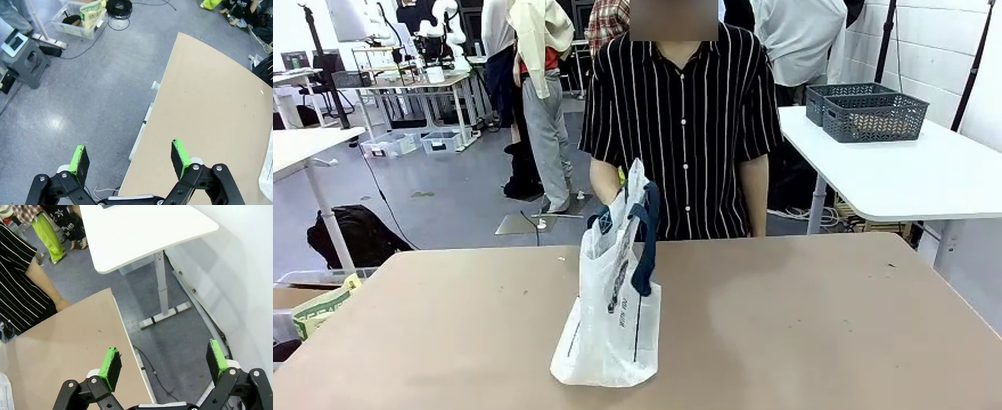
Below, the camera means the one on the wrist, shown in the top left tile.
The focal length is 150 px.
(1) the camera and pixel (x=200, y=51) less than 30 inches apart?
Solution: Yes.
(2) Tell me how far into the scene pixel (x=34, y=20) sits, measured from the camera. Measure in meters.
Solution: Approximately 1.524 meters.
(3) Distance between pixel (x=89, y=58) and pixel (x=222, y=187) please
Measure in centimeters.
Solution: 161.3 centimeters
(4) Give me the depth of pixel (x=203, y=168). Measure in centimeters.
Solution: It's roughly 9.5 centimeters from the lens.
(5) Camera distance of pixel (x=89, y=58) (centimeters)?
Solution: It's about 147.1 centimeters away.
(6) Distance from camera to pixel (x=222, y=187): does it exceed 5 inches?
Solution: No.
